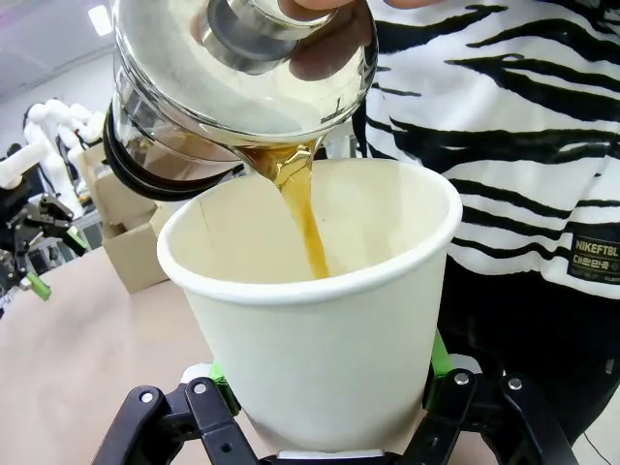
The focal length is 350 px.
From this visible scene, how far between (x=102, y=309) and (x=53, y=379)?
15.1 centimetres

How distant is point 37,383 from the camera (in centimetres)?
32.7

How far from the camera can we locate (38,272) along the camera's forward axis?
1.69 m

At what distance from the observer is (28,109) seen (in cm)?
142.9

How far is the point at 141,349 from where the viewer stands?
36.1 centimetres

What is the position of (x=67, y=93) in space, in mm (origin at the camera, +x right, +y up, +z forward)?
(-4097, 2458, 4580)

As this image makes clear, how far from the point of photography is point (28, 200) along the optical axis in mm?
345

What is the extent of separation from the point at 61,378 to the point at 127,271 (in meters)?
0.19

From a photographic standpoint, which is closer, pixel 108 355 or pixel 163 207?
pixel 108 355

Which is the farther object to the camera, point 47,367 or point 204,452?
point 47,367

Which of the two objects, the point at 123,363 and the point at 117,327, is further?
the point at 117,327

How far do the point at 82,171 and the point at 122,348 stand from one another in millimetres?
283

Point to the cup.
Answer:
[319,328]

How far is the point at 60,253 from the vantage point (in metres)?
2.03

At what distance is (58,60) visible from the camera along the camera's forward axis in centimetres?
392.7

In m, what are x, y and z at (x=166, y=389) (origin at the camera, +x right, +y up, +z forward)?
(-0.138, -0.144, 0.297)

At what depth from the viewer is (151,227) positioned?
0.47 m

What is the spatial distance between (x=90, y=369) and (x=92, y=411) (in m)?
0.07
